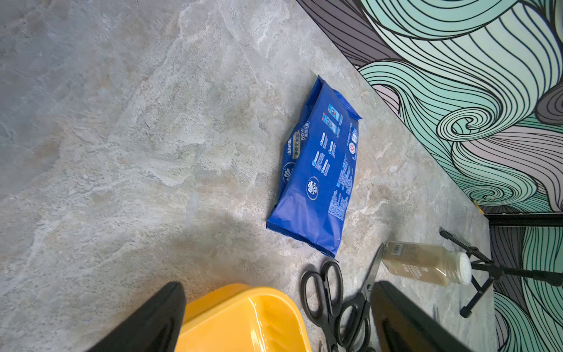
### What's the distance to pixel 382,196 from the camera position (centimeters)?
Roughly 37.5 centimeters from the viewpoint.

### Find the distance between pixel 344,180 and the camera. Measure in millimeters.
Somewhere near 281 millimeters.

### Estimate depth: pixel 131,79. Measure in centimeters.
About 18.9 centimeters from the camera.

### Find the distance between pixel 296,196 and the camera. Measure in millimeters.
236 millimeters or so.

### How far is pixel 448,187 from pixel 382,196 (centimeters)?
My estimate is 32.8 centimeters.

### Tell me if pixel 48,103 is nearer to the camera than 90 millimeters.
no

